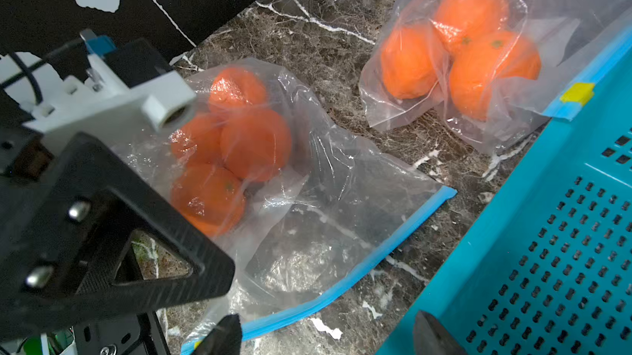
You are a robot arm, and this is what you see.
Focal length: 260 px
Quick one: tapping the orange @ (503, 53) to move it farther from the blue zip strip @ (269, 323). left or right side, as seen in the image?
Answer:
left
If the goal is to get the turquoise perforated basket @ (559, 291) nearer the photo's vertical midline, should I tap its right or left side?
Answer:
right
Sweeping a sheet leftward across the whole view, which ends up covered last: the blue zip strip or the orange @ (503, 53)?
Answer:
the blue zip strip
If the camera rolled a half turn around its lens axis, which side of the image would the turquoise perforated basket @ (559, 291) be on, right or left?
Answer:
left
